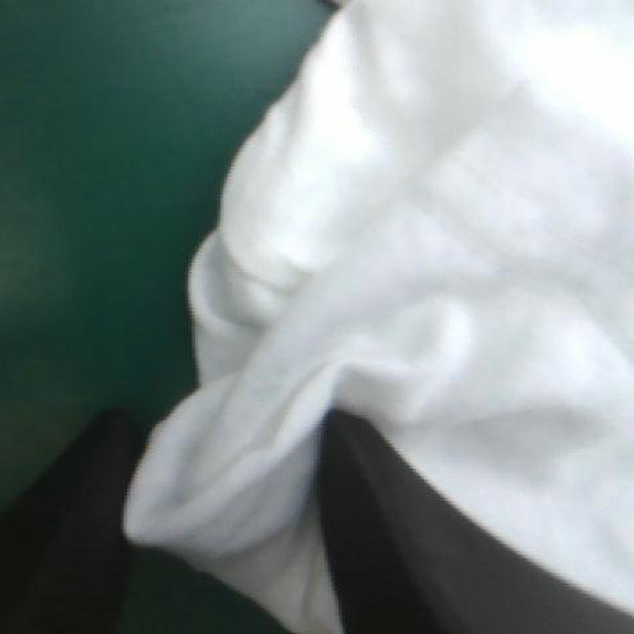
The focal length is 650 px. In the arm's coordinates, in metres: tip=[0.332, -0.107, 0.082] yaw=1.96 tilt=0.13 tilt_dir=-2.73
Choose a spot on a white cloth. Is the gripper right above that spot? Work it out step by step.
White cloth: at (429, 258)
Going straight down, the gripper lands at: (238, 455)
Offset right in the image: about 0.033 m
Offset up in the image: about 0.036 m
Image right, in the arm's axes = (cos(yaw), sin(yaw)) = (cos(1.96), sin(1.96)) = (-0.379, 0.925)
Image up, in the arm's axes = (-sin(yaw), cos(yaw)) = (-0.925, -0.379)
Move = offset right * image right + offset up * image up = 0.033 * (-0.379, 0.925) + 0.036 * (-0.925, -0.379) = (-0.046, 0.017) m
New position = tip + move = (0.332, -0.107) + (-0.046, 0.017) = (0.286, -0.090) m
Distance to move = sqrt((-0.046)^2 + 0.017^2) = 0.049 m
Lined up (within 0.02 m)? 0.049 >= 0.02, so no
